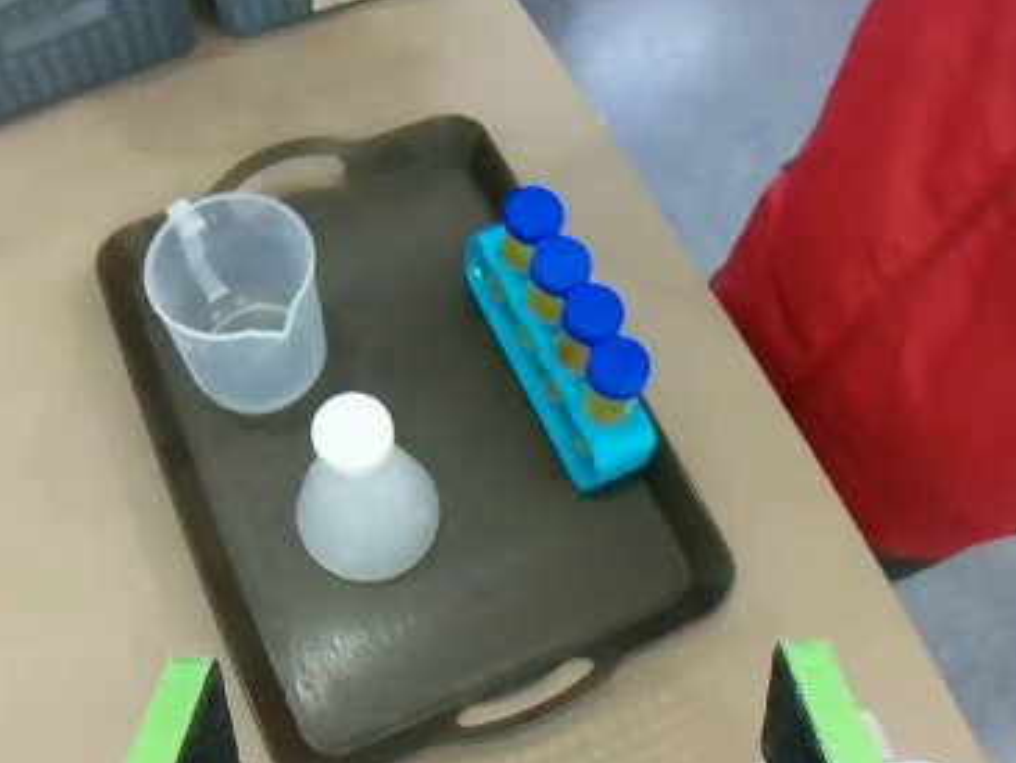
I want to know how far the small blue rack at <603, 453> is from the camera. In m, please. 0.570
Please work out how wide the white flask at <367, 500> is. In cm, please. 7.5
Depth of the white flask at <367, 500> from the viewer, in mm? 513
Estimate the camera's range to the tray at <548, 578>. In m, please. 0.590
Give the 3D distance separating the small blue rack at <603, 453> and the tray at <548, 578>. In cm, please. 8.4
